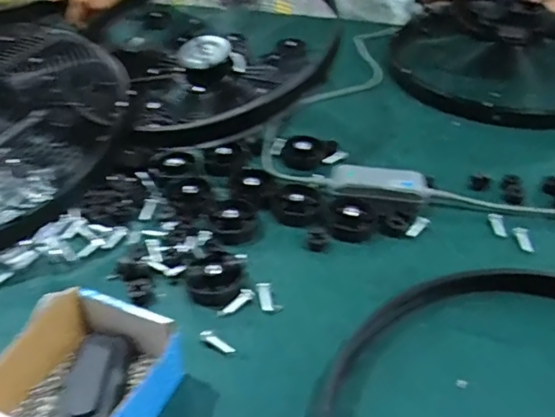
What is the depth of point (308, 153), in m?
0.772
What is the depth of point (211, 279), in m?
0.554
